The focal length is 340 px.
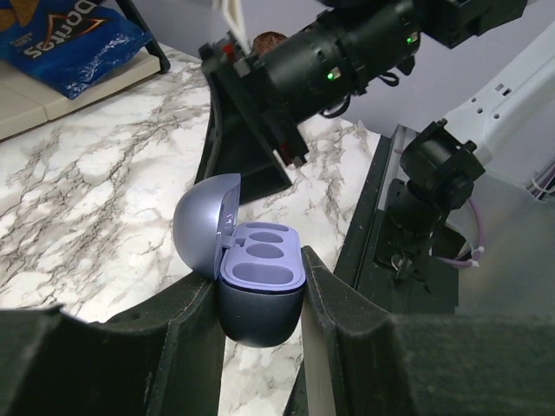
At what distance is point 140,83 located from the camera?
0.602 m

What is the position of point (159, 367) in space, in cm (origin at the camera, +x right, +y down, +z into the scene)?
(-2.1, 2.8, 6.0)

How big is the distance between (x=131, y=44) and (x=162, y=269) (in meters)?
0.386

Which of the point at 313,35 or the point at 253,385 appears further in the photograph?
the point at 253,385

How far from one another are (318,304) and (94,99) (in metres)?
0.560

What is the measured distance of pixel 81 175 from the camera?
0.417m

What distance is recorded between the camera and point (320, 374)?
7.0 cm

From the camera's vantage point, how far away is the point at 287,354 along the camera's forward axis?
0.323 meters

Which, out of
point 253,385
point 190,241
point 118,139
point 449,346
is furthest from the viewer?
point 118,139

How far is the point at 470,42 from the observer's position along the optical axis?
1.936ft

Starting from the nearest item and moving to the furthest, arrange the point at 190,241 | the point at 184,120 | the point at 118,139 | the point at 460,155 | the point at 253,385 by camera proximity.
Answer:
the point at 190,241 < the point at 253,385 < the point at 460,155 < the point at 118,139 < the point at 184,120

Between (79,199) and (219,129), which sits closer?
(219,129)

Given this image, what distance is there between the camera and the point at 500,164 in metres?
0.670

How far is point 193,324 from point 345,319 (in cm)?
3.4

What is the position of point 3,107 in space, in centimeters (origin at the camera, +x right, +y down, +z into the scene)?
(-35.4, -13.5, 43.1)

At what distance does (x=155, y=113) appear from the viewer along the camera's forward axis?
54.9cm

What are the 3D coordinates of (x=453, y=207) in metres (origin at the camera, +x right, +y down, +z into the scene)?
(0.210, -0.005, 0.408)

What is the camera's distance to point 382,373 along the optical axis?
36 millimetres

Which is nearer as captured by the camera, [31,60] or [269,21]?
[31,60]

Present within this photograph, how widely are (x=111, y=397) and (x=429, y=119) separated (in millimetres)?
757

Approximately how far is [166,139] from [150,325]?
0.482 meters

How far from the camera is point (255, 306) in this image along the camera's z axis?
9.5cm

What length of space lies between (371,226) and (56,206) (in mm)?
396
